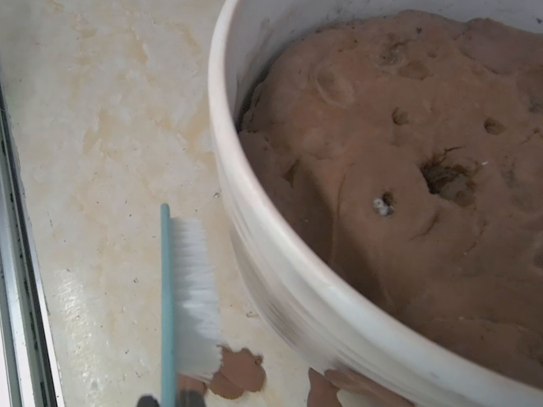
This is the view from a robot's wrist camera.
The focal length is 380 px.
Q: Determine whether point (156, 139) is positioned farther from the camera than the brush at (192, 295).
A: Yep
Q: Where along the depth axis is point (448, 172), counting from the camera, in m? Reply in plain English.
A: Along the camera's viewing axis, point (448, 172) is 0.184 m out.
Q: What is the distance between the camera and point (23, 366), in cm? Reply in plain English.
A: The camera sees point (23, 366) at a depth of 24.8 cm.
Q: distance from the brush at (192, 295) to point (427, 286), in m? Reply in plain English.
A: The estimated distance from point (427, 286) to the brush at (192, 295) is 0.095 m.
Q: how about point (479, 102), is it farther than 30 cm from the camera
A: Nope
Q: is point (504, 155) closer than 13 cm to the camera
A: Nope
